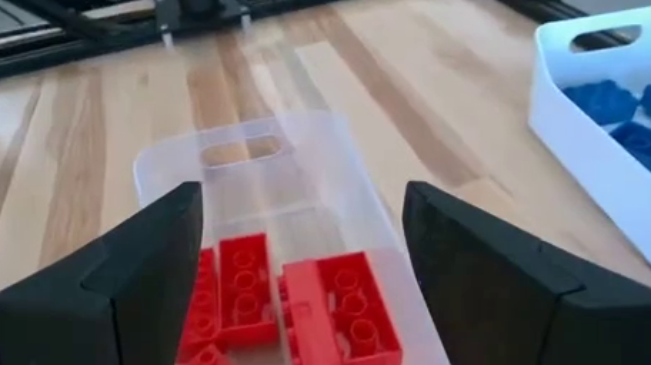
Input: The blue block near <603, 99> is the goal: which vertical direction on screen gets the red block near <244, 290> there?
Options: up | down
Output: up
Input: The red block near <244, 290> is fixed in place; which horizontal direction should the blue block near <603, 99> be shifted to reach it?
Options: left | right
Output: left
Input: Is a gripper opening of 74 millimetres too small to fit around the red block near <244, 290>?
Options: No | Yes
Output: No
